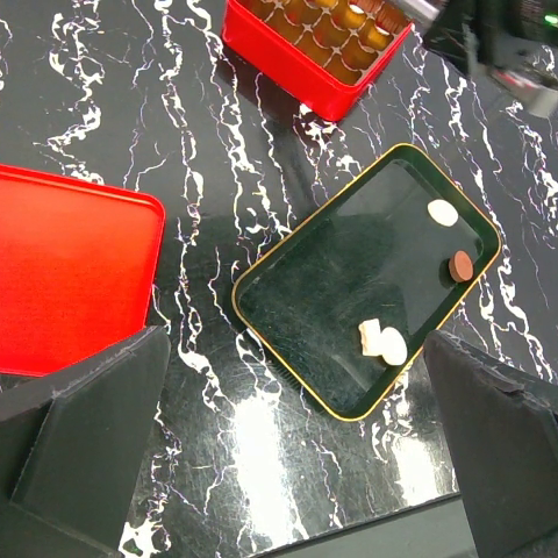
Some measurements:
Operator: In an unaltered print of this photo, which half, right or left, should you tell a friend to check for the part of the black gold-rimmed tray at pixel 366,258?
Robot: Right
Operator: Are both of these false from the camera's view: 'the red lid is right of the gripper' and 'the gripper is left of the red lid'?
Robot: Yes
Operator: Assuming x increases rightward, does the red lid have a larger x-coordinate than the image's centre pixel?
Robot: No
